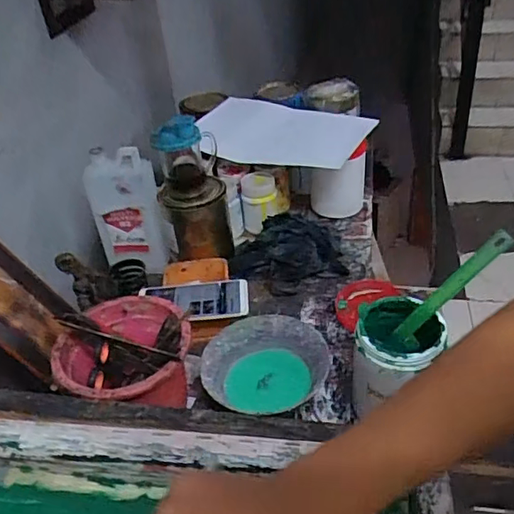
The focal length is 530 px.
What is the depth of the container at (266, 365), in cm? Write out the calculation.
Endpoints: (200, 364), (332, 364)
Physical span ≈ 17.0 cm
Span in pixels = 332 - 200 = 132 px
Depth = focal length × physical span / span in pixels = 530 × 17.0 / 132 = 68.3 cm
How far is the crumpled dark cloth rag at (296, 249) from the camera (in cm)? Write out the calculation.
Endpoints: (230, 269), (349, 270)
Physical span ≈ 19.8 cm
Span in pixels = √((349 - 230)² + (270 - 269)²) = 119 px
Depth = focal length × physical span / span in pixels = 530 × 19.8 / 119 = 88.2 cm
